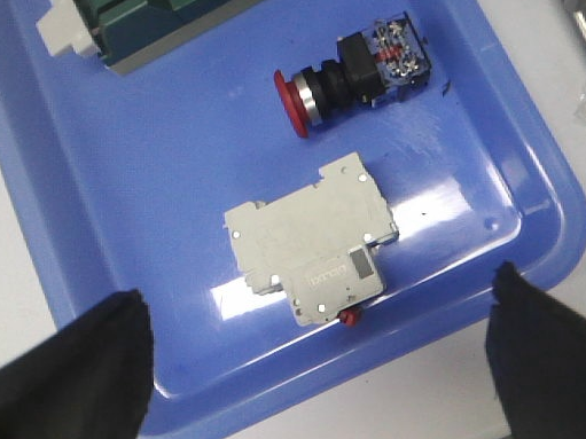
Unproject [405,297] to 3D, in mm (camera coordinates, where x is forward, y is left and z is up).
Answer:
(286, -57, -40)

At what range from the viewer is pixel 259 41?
1.040 ft

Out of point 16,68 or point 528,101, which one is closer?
point 528,101

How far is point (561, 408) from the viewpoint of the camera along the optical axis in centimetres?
8.6

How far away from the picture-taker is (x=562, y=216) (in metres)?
0.249

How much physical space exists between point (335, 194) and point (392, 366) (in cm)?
9.5

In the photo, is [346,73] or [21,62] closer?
[346,73]

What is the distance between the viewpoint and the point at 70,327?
3.67 inches

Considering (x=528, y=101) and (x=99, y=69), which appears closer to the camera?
(x=528, y=101)

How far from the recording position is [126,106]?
332 millimetres

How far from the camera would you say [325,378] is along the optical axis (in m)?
0.269

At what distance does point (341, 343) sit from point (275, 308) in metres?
0.044

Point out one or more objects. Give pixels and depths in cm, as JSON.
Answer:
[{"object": "blue tray", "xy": [137, 221], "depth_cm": 32.5}, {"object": "white terminal block", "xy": [310, 241], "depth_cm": 26.6}]

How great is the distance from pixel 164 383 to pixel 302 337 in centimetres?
8.0

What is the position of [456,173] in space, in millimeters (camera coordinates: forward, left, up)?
(287, -85, 24)

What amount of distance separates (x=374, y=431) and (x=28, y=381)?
0.241 metres

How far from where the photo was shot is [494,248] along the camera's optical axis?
0.279 meters

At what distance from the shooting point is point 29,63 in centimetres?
34.6
